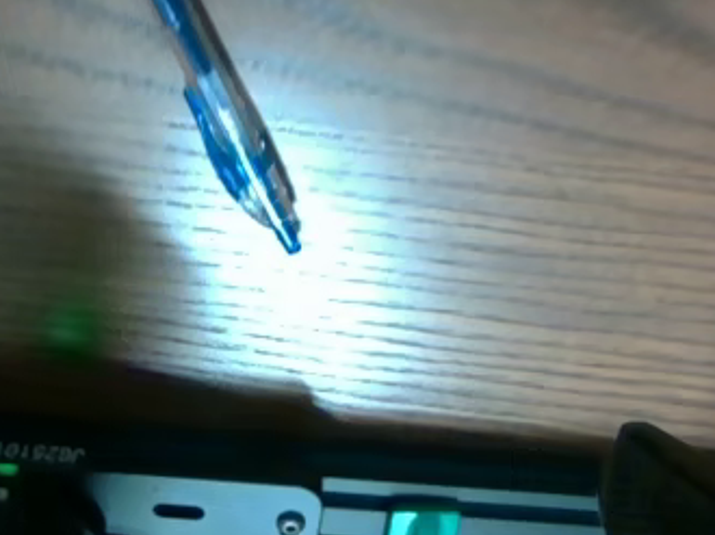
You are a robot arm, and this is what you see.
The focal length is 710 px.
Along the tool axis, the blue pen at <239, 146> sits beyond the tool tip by 109 millimeters.
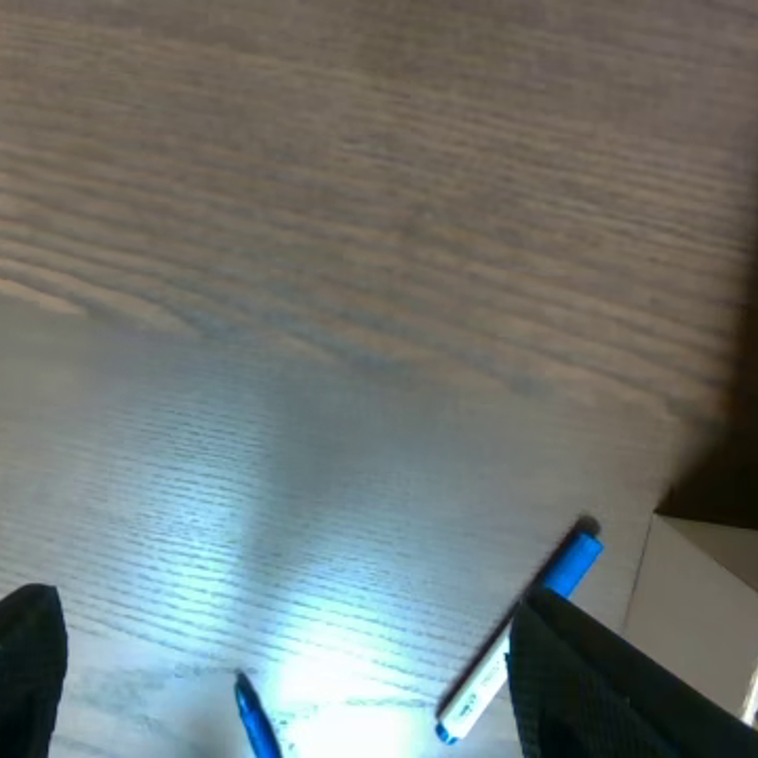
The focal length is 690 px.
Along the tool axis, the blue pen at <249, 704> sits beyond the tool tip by 194 millimeters.
